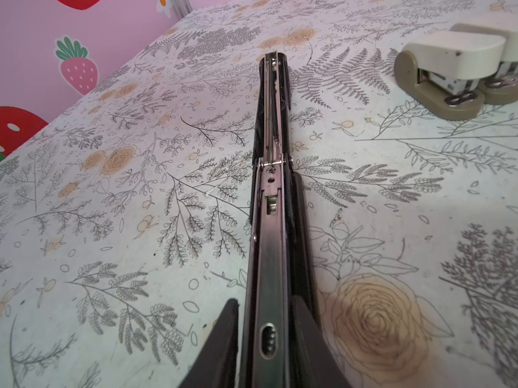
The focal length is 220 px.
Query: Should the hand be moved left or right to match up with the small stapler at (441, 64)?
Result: Right!
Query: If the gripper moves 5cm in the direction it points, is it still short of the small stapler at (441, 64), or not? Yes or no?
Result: yes
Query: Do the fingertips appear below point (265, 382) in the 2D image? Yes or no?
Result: No
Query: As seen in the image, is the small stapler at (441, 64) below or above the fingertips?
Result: Above
